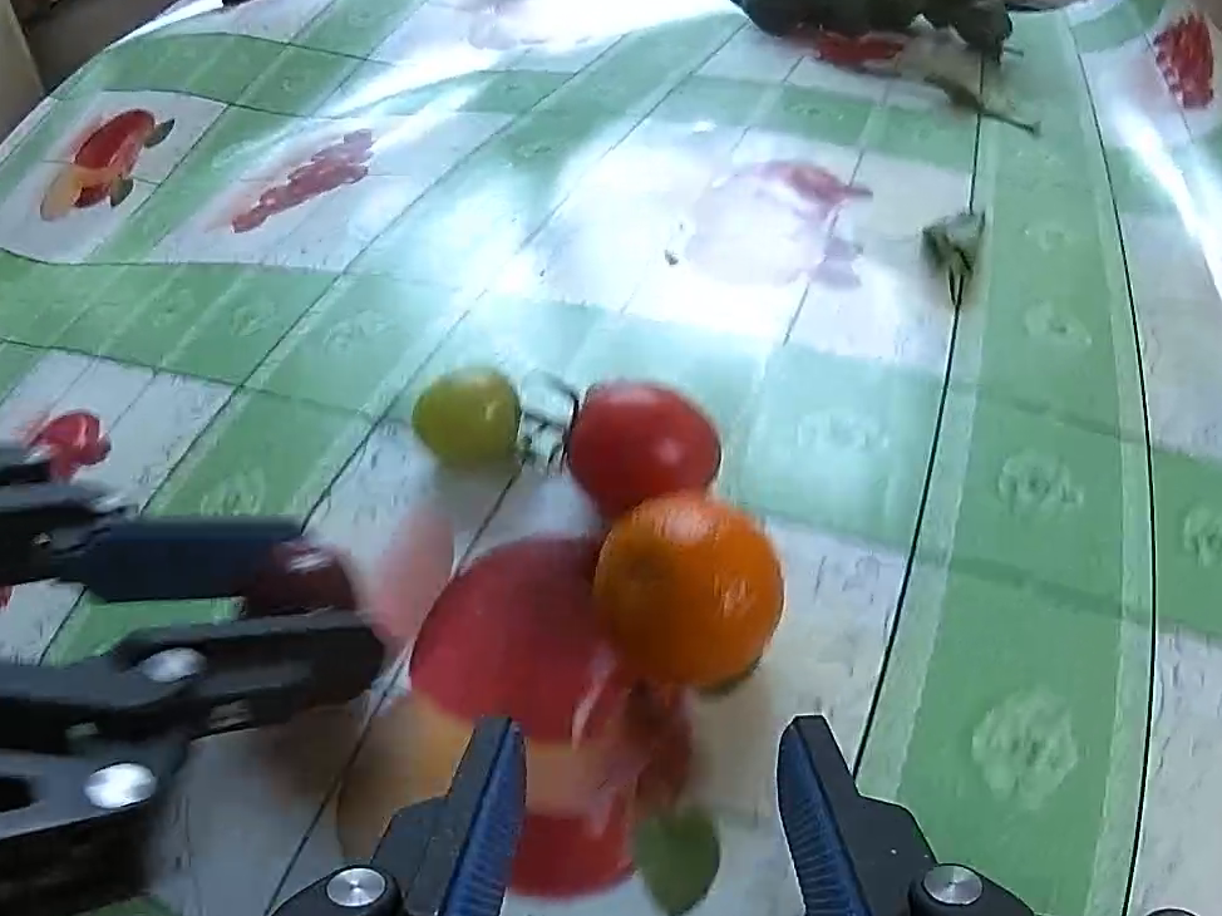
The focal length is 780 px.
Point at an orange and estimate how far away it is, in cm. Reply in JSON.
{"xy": [691, 590], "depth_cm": 13.2}
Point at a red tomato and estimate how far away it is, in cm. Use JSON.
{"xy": [642, 442], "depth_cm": 16.0}
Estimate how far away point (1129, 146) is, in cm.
27.0
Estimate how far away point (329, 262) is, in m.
0.259
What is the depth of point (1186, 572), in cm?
15.5
